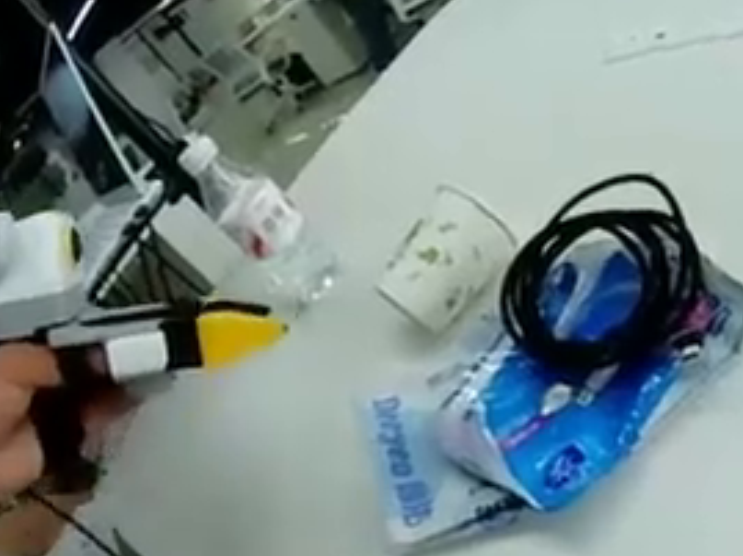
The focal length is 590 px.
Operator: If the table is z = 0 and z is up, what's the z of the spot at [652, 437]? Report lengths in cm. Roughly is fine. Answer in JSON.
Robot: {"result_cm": 0}
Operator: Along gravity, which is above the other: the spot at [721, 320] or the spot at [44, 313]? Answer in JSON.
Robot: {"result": "spot at [44, 313]"}
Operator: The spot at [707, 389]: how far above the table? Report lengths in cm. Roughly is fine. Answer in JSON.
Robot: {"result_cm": 0}
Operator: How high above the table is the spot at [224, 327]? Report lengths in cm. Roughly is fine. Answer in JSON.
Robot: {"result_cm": 12}
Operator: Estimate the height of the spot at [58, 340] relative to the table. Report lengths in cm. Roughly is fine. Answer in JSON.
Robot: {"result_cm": 18}
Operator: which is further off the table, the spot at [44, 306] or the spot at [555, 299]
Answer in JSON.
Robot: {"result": "spot at [44, 306]"}
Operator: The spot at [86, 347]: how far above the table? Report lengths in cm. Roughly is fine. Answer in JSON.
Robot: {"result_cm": 17}
